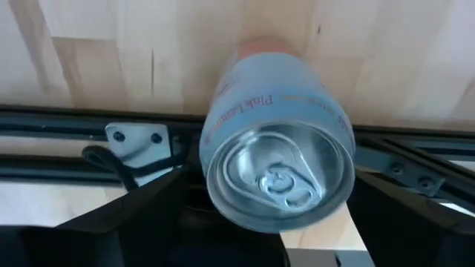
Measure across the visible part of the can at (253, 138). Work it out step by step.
Real size: about 5.7 cm
Endpoints: (200, 152), (346, 116)
Apparent size = sqrt((346 - 200)^2 + (152 - 116)^2) = 150 px
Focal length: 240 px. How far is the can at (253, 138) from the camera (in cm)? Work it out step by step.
Distance from the camera = focal length * real size / apparent size = 240 * 5.7 / 150 = 9.1 cm
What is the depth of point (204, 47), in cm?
18.4
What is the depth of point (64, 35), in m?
0.18
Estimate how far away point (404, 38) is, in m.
0.18
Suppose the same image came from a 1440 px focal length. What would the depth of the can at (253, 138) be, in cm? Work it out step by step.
Distance from the camera = focal length * real size / apparent size = 1440 * 5.7 / 150 = 54.7 cm
